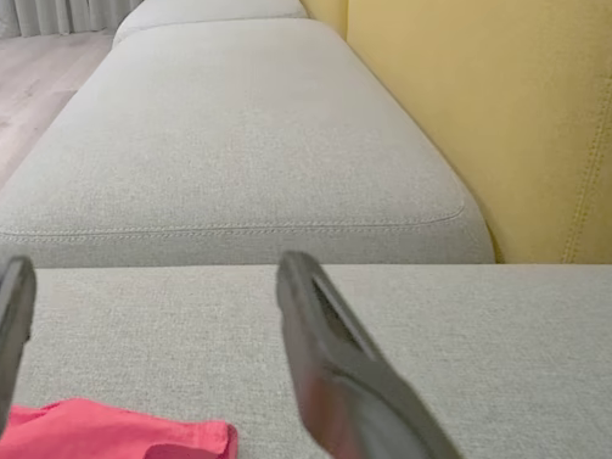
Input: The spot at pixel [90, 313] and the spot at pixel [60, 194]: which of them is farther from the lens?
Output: spot at pixel [60, 194]
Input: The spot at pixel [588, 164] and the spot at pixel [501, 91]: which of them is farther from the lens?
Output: spot at pixel [501, 91]
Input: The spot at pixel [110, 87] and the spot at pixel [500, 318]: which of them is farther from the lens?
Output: spot at pixel [110, 87]
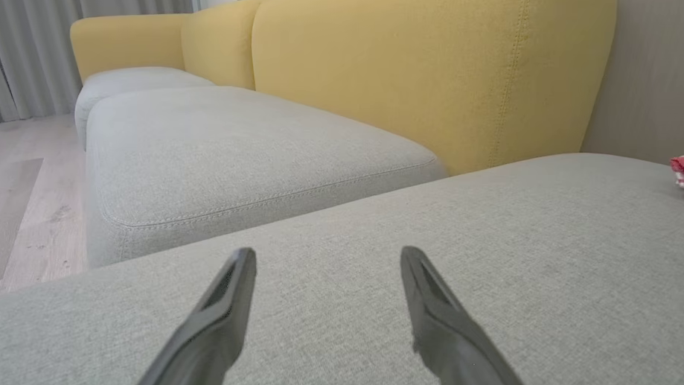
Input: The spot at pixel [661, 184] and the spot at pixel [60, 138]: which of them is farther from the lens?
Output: spot at pixel [60, 138]
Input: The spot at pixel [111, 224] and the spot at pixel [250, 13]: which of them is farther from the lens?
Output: spot at pixel [250, 13]
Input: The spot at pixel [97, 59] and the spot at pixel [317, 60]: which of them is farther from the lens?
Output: spot at pixel [97, 59]
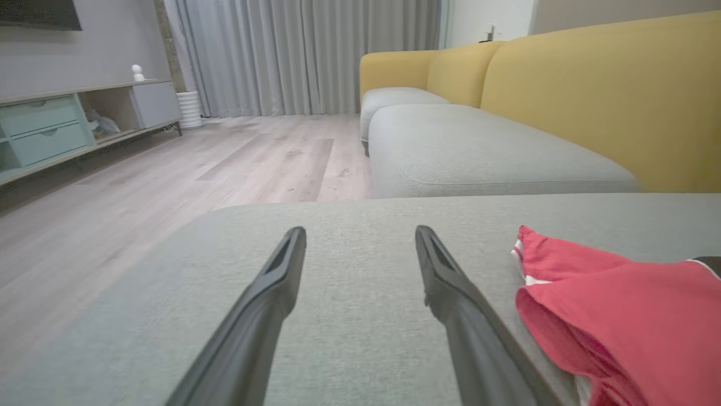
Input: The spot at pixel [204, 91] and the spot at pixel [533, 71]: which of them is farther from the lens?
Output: spot at pixel [204, 91]
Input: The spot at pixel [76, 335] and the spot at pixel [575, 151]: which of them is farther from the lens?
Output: spot at pixel [575, 151]
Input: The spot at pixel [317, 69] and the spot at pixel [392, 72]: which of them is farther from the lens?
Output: spot at pixel [317, 69]
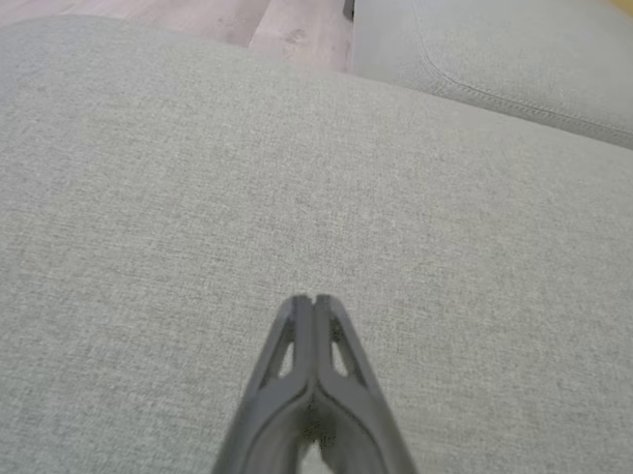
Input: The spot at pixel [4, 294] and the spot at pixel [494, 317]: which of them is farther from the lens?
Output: spot at pixel [494, 317]
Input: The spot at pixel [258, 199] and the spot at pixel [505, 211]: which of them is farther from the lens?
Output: spot at pixel [505, 211]
